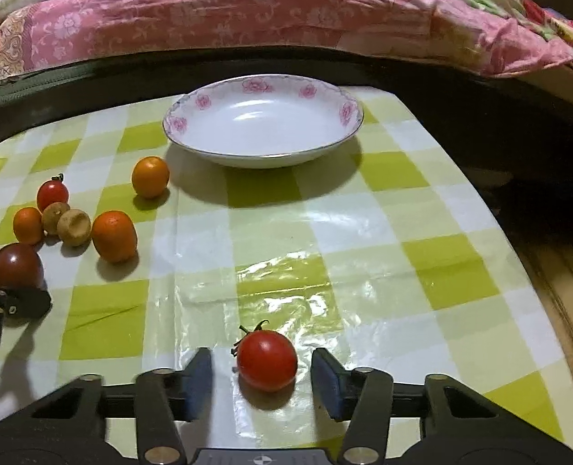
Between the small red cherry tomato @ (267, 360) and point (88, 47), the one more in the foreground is the small red cherry tomato @ (267, 360).
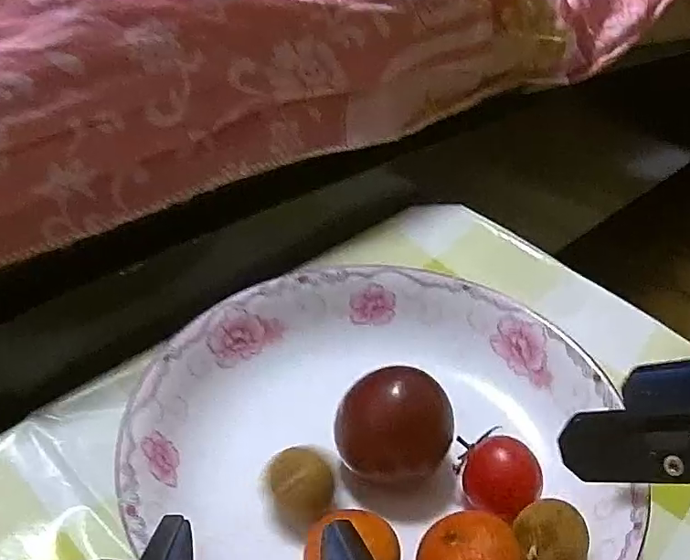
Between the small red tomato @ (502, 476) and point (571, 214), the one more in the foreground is the small red tomato @ (502, 476).
